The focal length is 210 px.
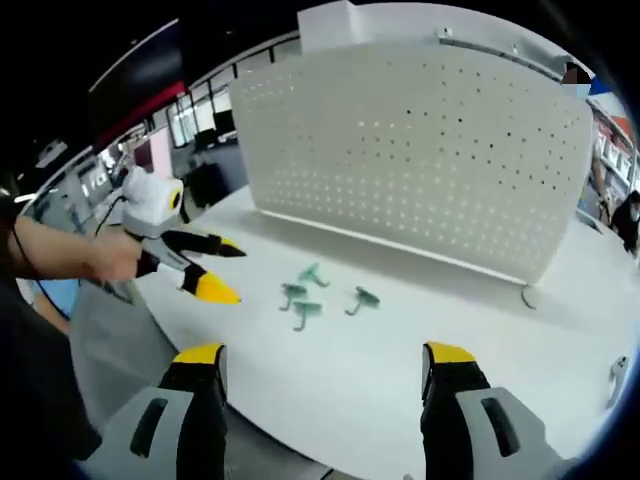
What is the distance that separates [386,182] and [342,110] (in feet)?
0.470

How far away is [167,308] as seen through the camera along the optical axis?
327 mm

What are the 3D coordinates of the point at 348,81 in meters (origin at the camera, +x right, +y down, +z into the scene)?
(0.039, -0.260, 0.255)

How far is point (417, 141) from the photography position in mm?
266

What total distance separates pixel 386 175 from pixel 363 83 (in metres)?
0.159

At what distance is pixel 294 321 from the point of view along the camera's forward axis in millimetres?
301

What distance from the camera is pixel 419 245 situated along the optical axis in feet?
1.236

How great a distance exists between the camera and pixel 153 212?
0.176 meters

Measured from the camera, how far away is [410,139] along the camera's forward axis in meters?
0.270

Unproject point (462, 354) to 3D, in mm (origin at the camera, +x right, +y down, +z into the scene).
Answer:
(65, 50, 75)

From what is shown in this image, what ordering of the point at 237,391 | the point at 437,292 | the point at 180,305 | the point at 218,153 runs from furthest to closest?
1. the point at 218,153
2. the point at 180,305
3. the point at 437,292
4. the point at 237,391

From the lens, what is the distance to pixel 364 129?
11.73 inches

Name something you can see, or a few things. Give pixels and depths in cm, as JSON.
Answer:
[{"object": "green hooks", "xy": [307, 310], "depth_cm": 31.4}, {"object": "pegboard", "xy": [430, 160], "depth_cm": 27.4}]

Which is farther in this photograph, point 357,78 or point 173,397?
point 357,78

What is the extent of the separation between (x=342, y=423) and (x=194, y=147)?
3.282 m

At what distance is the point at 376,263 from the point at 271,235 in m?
0.246

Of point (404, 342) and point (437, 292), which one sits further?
point (437, 292)

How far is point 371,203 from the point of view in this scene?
0.379 meters
